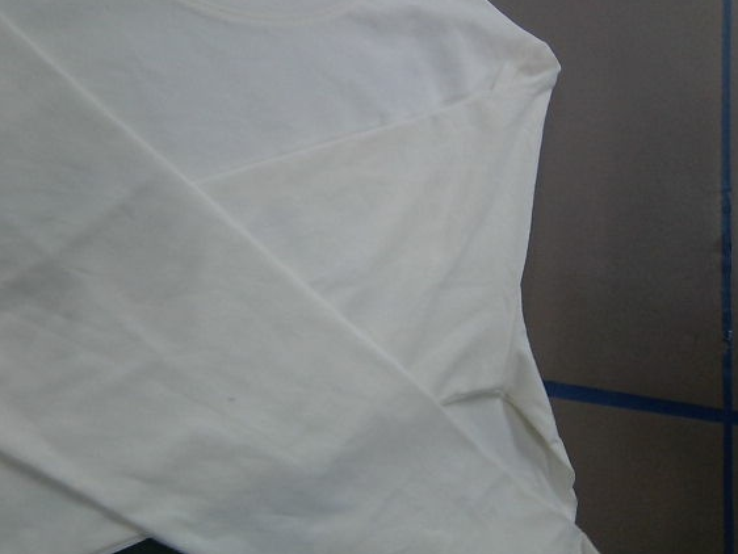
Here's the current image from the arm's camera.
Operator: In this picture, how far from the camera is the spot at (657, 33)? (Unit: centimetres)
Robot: Roughly 46.6 centimetres.
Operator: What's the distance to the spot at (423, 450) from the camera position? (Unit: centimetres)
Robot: I'd say 32.8 centimetres.
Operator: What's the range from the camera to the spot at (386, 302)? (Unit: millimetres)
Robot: That's 328 millimetres.
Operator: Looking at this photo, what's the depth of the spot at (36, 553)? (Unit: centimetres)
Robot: The spot at (36, 553) sits about 24.4 centimetres away.
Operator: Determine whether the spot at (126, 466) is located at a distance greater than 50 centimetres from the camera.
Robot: no
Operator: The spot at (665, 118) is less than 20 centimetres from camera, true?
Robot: no
